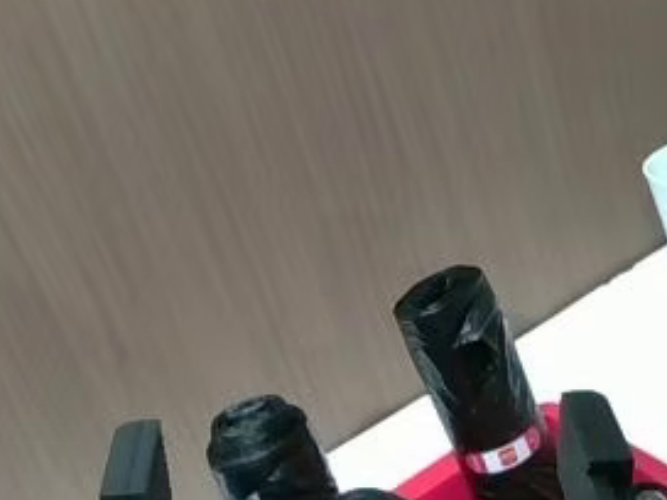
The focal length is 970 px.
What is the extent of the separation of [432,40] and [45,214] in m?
0.256

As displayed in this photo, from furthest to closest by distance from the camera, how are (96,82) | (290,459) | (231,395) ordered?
(231,395) > (96,82) > (290,459)

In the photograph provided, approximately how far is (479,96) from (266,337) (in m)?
0.204

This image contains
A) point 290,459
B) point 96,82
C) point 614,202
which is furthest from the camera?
point 614,202

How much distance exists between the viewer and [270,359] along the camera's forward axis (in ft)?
1.970

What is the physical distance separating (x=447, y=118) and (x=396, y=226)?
76 mm

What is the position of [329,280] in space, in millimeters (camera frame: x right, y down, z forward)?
(-2, 18, 606)

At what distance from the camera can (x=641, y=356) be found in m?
0.618

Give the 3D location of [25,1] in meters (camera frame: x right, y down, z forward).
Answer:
(-0.159, -0.128, 0.486)

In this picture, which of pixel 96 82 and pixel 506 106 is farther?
pixel 506 106

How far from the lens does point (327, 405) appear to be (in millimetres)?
627

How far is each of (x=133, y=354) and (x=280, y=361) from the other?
0.093 meters

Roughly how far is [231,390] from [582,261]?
26.8 cm

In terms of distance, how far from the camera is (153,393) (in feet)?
1.876

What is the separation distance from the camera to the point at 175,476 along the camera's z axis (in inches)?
23.24

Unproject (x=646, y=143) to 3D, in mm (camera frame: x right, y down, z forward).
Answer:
(225, -77, 692)

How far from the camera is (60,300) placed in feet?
1.751

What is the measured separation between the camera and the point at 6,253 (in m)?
0.514

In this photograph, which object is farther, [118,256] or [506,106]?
[506,106]

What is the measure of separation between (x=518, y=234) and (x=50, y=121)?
12.65 inches

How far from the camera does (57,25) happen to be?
0.496 metres

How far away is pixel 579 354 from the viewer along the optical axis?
25.28 inches

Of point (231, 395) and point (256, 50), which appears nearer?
point (256, 50)
